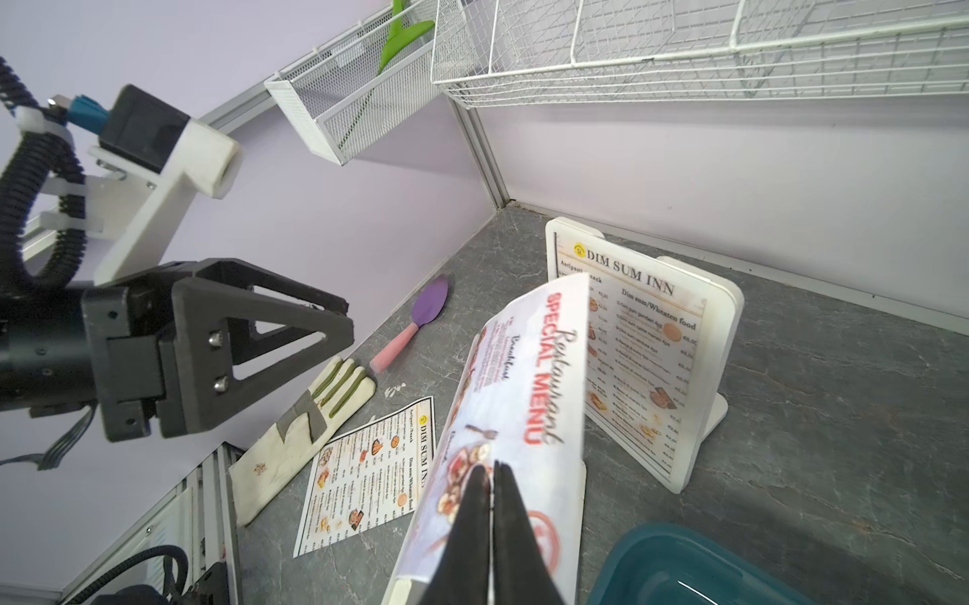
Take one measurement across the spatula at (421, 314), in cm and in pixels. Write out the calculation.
Physical span ≈ 20.4 cm
Edge pixels: (378, 373), (447, 280)
Span in pixels = √((447 − 378)² + (373 − 280)²) = 116 px
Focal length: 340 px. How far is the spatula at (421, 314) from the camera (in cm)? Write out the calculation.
Distance = focal length × physical span / span in pixels = 340 × 20.4 / 116 = 59.8 cm
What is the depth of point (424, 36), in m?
0.542
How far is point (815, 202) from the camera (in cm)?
35.0
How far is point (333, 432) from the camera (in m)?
0.528
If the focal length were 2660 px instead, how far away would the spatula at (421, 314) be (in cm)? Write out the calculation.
Distance = focal length × physical span / span in pixels = 2660 × 20.4 / 116 = 467.8 cm
